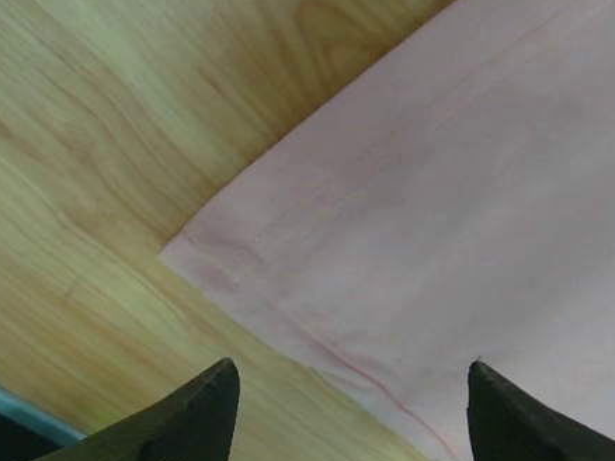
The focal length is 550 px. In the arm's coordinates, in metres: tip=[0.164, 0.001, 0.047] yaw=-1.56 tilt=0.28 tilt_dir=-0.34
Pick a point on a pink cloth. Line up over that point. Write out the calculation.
Pink cloth: pixel (546, 194)
Where the gripper would land: (339, 293)
Offset right in the picture ≈ 0.065 m
Offset up in the picture ≈ 0.034 m
Picture right, in the arm's axes = (cos(yaw), sin(yaw)) = (cos(-1.56), sin(-1.56)) = (0.011, -1.000)
Picture up, in the arm's axes = (-sin(yaw), cos(yaw)) = (1.000, 0.011)
Move = offset right × picture right + offset up × picture up = 0.065 × (0.011, -1.000) + 0.034 × (1.000, 0.011) = (0.035, -0.065) m
Goal = tip + move = (0.164, 0.001) + (0.035, -0.065) = (0.199, -0.064) m
Length of the move = √(0.035² + (-0.065)²) = 0.074 m
Lined up before moving (within 0.02 m)? 0.074 ≥ 0.02, so no
